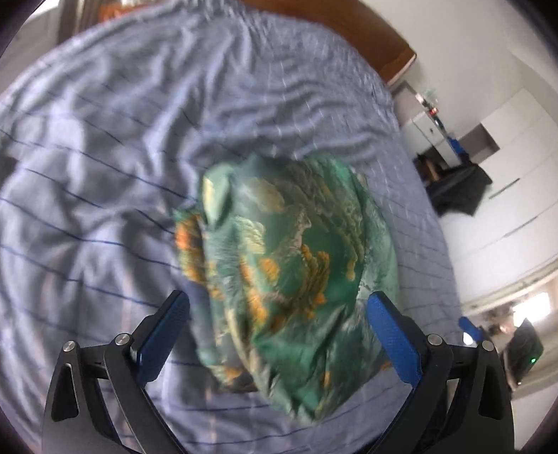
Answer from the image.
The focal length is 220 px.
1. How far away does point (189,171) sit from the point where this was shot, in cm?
25.5
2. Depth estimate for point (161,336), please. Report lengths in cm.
7.1
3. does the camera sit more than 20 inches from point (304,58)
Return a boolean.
True
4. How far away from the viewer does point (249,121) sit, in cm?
36.9
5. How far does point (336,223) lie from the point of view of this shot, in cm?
19.6
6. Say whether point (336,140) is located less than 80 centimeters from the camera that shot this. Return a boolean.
True
